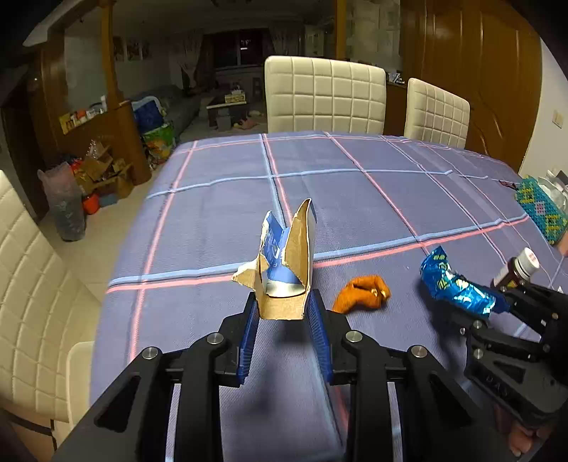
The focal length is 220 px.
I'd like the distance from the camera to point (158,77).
About 3.187m.

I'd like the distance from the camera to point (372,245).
About 0.223m.

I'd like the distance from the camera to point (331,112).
About 0.578m.

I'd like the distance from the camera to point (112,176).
About 1.522m.

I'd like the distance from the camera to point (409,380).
About 0.052m.

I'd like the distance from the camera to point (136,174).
About 1.765m.

